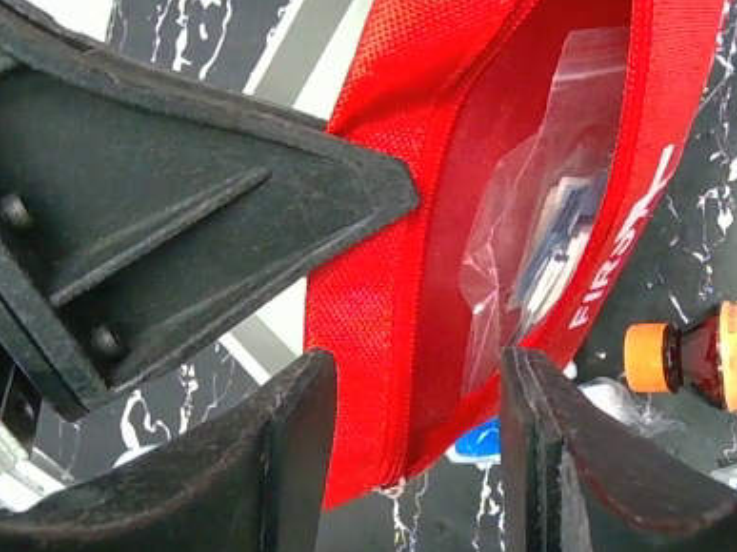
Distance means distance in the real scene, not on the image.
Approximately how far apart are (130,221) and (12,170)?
0.022 metres

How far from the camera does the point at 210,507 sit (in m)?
0.074

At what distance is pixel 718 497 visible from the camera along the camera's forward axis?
67 mm

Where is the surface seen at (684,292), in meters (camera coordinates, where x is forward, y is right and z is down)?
(0.317, 0.139, 0.007)

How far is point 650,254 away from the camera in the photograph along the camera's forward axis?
327mm

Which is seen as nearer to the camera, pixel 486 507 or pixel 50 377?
pixel 50 377

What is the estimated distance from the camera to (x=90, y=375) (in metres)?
0.145

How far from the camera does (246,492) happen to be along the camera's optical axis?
86 millimetres

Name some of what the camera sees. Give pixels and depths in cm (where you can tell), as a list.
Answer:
- pouch [477,61]: 15.4 cm
- clear plastic bag [560,193]

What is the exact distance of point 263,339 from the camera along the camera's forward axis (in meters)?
0.436

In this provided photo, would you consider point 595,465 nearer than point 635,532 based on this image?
No

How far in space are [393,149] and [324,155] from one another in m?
0.018

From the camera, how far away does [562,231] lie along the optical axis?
0.197 meters

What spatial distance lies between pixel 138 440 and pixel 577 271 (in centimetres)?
40.2

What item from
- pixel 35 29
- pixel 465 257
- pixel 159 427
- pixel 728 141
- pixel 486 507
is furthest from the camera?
pixel 159 427

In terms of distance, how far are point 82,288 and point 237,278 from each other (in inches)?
1.25

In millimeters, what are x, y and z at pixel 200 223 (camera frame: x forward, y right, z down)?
(157, -34, -11)

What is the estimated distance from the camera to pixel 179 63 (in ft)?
1.661
